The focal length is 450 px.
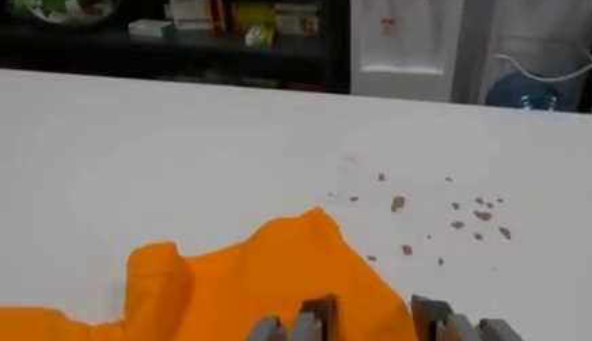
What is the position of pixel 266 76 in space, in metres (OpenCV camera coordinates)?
(-0.104, -0.355, 1.779)

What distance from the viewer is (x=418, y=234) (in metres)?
0.266

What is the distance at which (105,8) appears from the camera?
1.697m

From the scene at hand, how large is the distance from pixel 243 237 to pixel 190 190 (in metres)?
0.065

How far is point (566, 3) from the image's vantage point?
136.7 cm

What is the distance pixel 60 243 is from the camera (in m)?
0.289

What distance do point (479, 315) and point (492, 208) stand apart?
0.089 m

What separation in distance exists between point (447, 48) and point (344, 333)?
1131 mm

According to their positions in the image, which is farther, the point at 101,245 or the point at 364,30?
the point at 364,30

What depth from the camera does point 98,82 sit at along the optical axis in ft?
1.578

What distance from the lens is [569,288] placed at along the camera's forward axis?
222mm

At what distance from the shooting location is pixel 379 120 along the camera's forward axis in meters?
0.384

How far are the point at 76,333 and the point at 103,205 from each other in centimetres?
10.9

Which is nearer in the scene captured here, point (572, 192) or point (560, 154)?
point (572, 192)

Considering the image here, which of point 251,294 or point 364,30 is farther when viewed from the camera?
point 364,30

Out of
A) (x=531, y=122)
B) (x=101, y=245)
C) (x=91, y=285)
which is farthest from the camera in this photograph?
(x=531, y=122)

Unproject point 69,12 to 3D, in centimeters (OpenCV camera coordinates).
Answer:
(-71.2, -49.7, 157.3)

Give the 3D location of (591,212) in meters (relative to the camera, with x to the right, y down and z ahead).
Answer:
(0.191, 0.026, 0.267)

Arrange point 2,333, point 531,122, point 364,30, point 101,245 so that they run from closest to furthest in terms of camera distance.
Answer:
1. point 2,333
2. point 101,245
3. point 531,122
4. point 364,30

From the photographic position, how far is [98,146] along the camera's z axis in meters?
0.383

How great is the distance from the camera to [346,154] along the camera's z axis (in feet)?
1.131

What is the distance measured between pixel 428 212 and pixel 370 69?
1065 millimetres

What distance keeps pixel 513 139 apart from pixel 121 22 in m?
1.687
